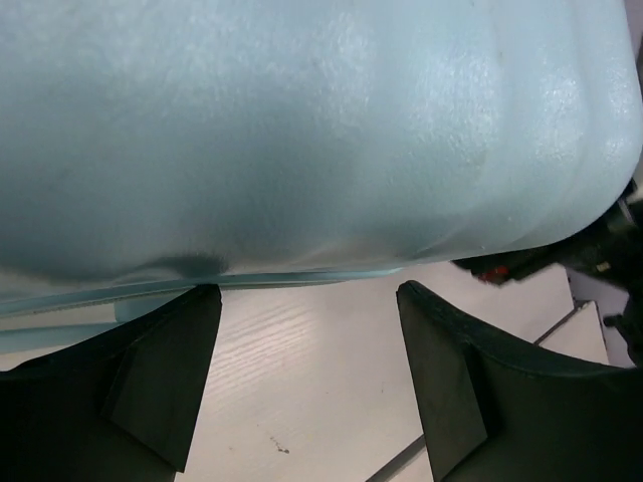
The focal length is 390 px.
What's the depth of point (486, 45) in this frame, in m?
roughly 0.107 meters
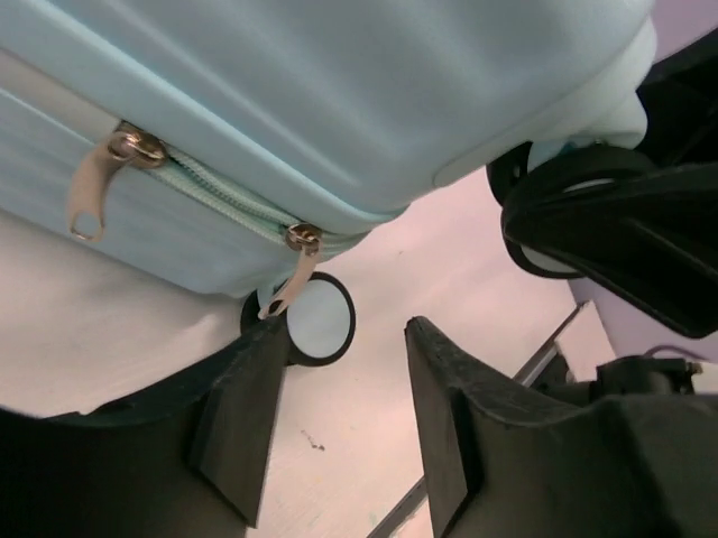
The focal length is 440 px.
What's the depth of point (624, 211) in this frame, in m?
roughly 0.141 meters
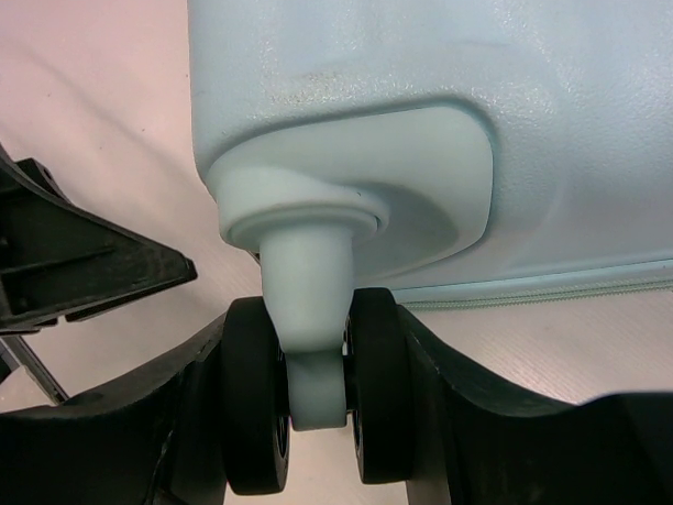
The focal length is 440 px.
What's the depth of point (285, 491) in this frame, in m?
roughly 0.301 meters
